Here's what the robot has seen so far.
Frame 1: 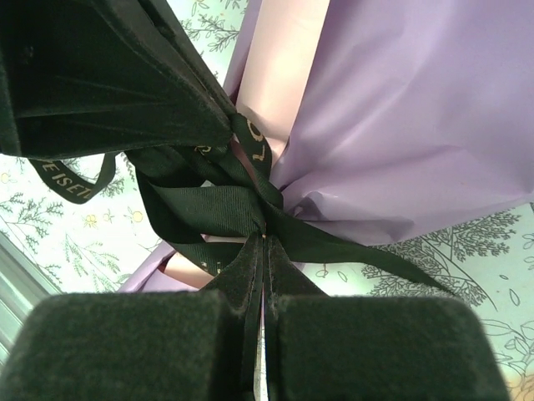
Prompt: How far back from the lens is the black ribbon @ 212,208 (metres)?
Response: 0.16

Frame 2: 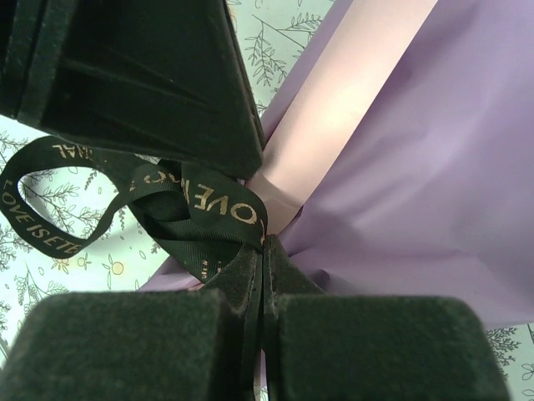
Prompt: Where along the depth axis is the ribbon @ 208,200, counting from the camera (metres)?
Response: 0.13

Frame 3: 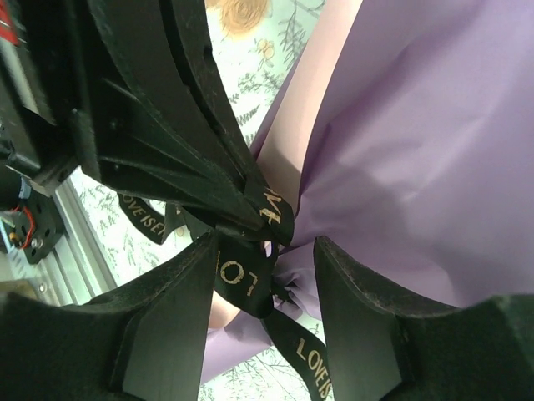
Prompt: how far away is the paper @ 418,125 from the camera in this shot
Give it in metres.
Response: 0.15

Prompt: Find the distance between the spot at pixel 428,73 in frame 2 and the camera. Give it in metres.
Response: 0.17

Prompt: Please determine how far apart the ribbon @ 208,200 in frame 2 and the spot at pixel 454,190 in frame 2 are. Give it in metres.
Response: 0.12

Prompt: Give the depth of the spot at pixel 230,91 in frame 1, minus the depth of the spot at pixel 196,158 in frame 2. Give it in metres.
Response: 0.04

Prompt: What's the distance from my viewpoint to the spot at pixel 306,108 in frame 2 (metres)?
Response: 0.13

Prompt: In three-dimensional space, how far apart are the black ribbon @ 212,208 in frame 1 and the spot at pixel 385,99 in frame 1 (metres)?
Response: 0.10

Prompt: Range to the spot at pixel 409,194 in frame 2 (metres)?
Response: 0.17

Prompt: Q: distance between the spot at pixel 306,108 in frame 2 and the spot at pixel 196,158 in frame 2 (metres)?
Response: 0.05

